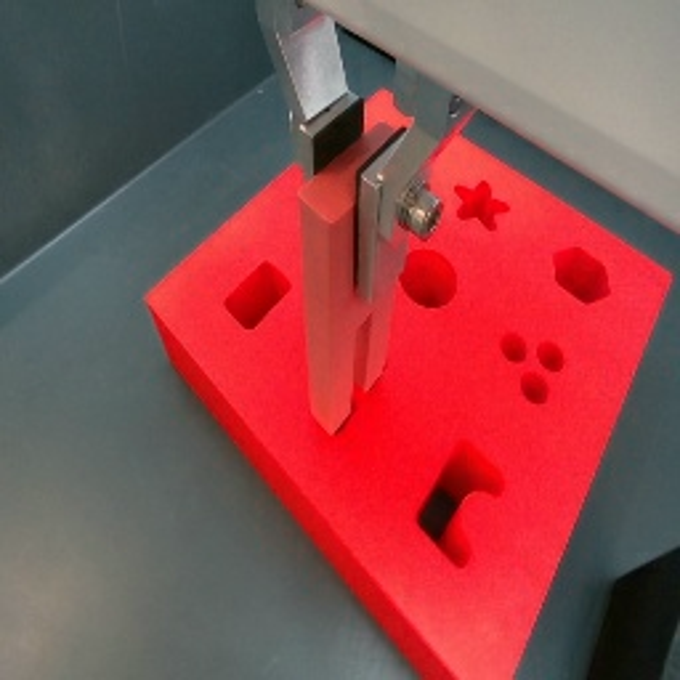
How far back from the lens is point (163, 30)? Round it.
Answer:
34 centimeters.
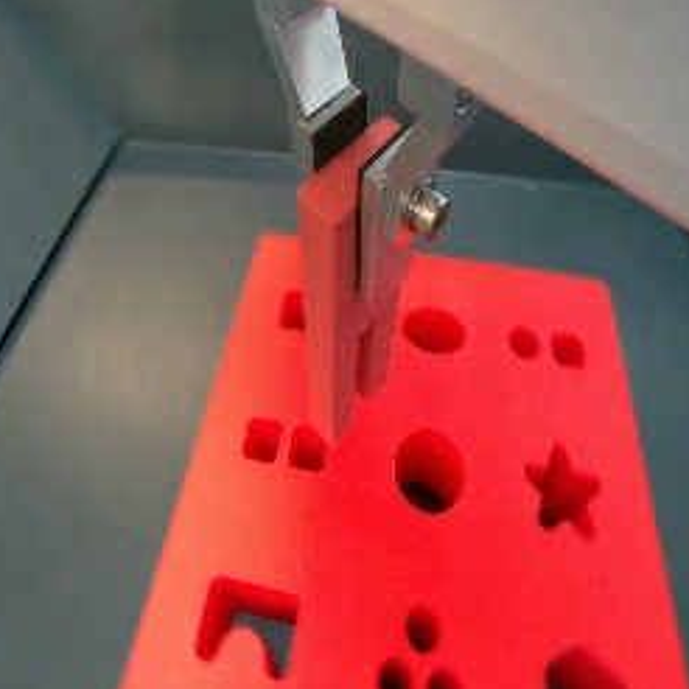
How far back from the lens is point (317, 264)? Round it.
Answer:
13 centimeters.
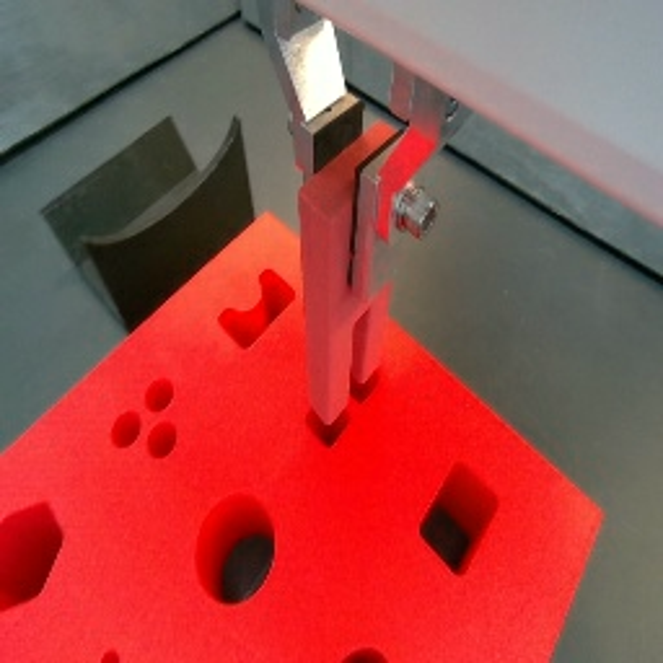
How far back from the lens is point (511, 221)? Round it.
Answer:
34 centimeters.
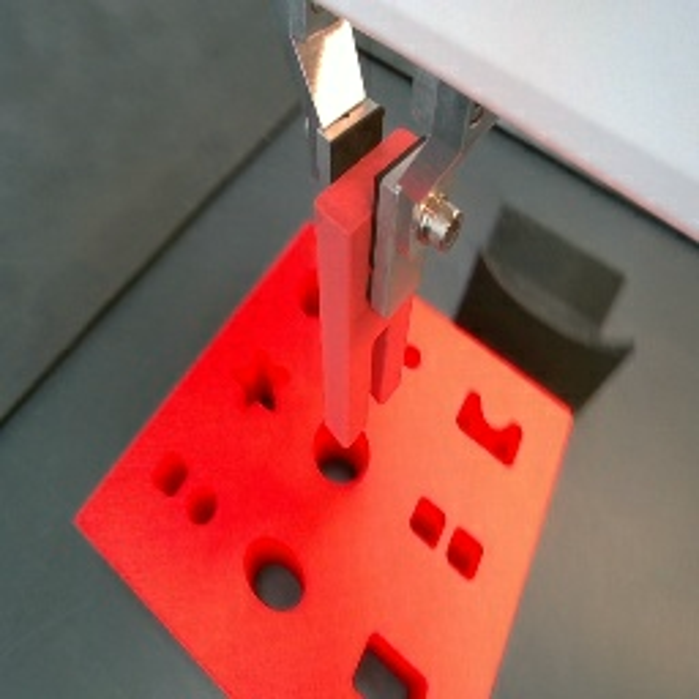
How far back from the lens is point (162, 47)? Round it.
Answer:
38 centimeters.
